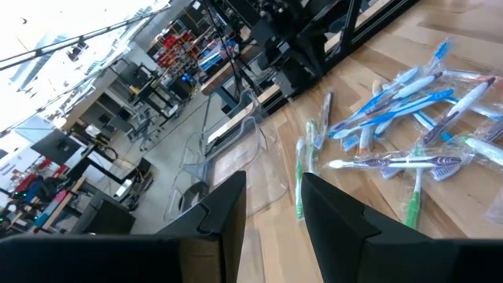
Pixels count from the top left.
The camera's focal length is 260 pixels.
Operator: Estimate how far from the lens the green handle @ x=414, y=203 is.
Robot: I'd say 0.309 meters.
Operator: Estimate how far from the lens the toothbrush @ x=411, y=161 is.
Robot: It's roughly 0.323 meters from the lens.
Operator: What is the lateral distance, with direction, from the gripper tips to the toothbrush @ x=411, y=161?
Robot: About 0.191 meters to the right, I think.
Operator: Say the move that gets the fingers lined up with the green handle @ x=414, y=203.
Robot: 0.187 meters to the right and 0.120 meters down should do it.
